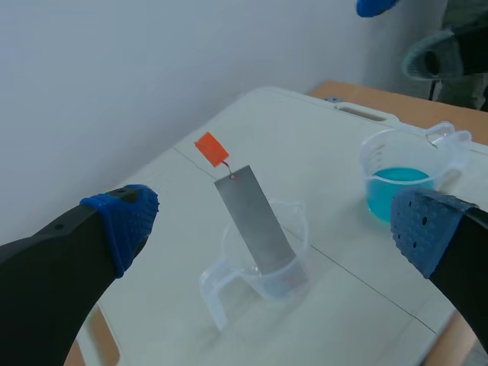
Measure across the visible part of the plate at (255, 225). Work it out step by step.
Physical size ≈ 4.4 cm
Edges: (238, 230), (272, 212)
Size in pixels = √((272 − 238)² + (230 − 212)²) = 38 px
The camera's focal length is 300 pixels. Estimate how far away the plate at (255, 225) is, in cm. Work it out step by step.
Depth = focal length × physical size / size in pixels = 300 × 4.4 / 38 = 34.7 cm
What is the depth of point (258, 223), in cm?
33.8
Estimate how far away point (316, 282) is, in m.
0.350
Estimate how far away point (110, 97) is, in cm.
63.1
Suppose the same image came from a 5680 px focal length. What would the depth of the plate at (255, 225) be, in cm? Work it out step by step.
Depth = focal length × physical size / size in pixels = 5680 × 4.4 / 38 = 657.7 cm
